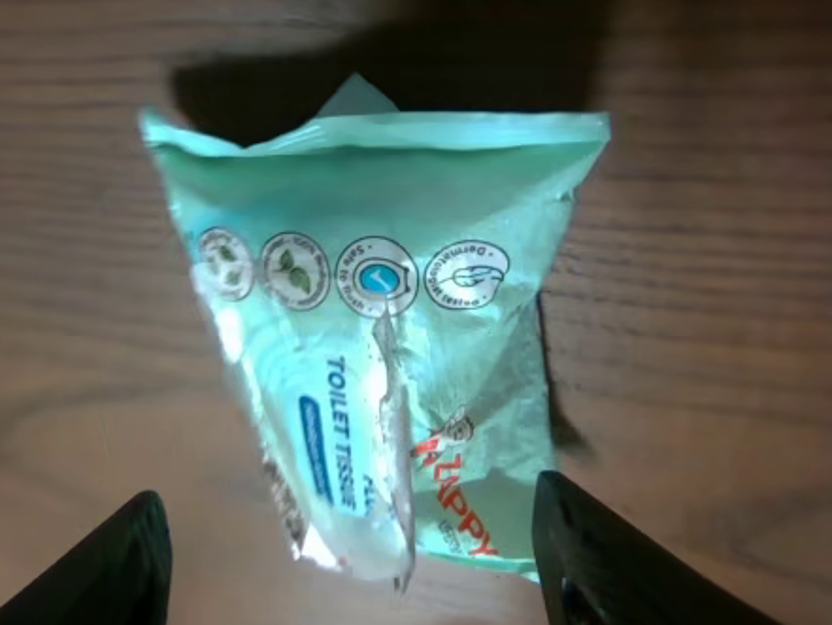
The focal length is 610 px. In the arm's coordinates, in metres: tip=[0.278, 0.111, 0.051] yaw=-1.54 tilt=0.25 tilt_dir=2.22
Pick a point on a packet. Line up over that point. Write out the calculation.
Packet: at (370, 227)
Spot straight below the gripper: (361, 424)
Error right in the image ≈ -0.001 m
Error up in the image ≈ 0.038 m
Image right, in the arm's axes = (cos(yaw), sin(yaw)) = (cos(-1.54), sin(-1.54)) = (0.031, -1.000)
Image up, in the arm's axes = (-sin(yaw), cos(yaw)) = (1.000, 0.031)
Move = error right × image right + error up × image up = -0.001 × (0.031, -1.000) + 0.038 × (1.000, 0.031) = (0.038, 0.002) m
New position = tip + move = (0.278, 0.111) + (0.038, 0.002) = (0.316, 0.113) m
Distance to move = √(0.038² + 0.002²) = 0.038 m
Lined up to begin with (within 0.02 m)? 0.038 ≥ 0.02, so no
